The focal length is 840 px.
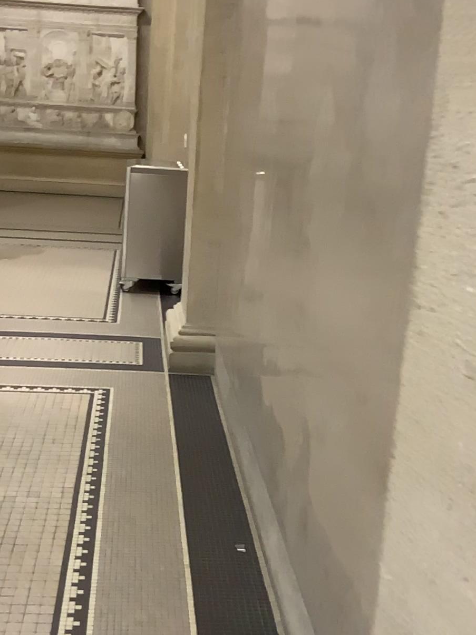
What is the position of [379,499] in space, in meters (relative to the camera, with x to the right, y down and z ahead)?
(0.27, 0.35, 1.64)

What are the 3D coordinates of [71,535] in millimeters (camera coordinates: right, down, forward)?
(-582, 760, 2923)

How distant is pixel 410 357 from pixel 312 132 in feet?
5.15

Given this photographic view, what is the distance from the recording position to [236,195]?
418 cm

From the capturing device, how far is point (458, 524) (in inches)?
32.0

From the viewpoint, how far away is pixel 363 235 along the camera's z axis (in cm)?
184

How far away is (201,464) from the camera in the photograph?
362 cm

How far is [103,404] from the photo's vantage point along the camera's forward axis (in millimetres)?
4175

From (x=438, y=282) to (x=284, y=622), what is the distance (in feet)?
6.09

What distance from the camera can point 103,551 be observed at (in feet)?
9.37

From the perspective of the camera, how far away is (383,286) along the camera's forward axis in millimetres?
1662

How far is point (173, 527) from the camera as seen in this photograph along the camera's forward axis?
10.1 ft

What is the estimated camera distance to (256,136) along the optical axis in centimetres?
340

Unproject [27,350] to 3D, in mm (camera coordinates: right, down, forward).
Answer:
(-1184, 183, 4682)
